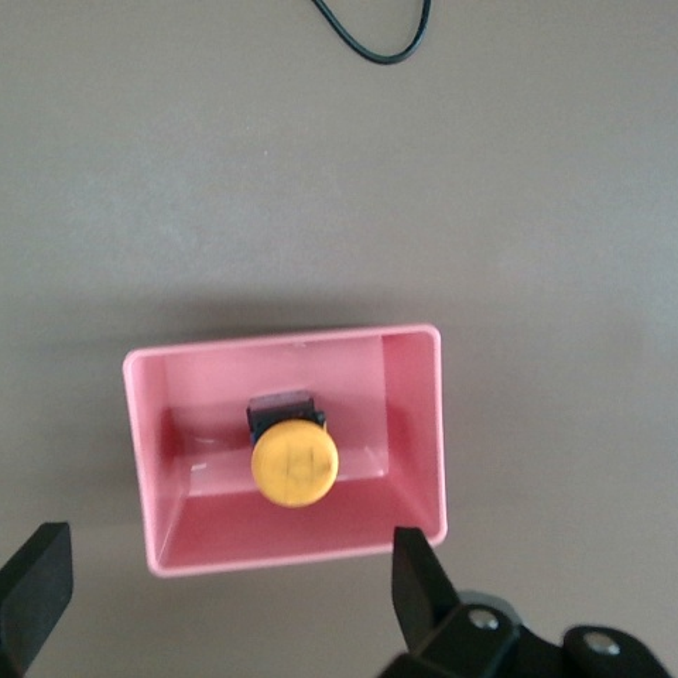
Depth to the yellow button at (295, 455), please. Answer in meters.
0.240
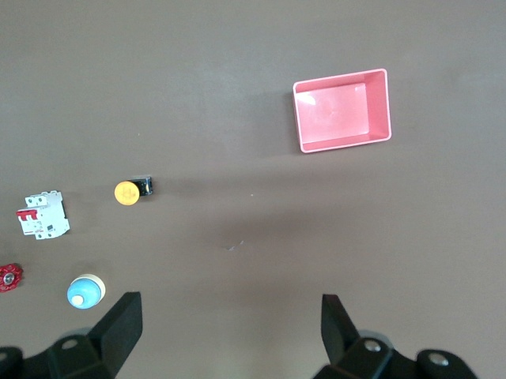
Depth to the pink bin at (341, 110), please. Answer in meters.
0.535
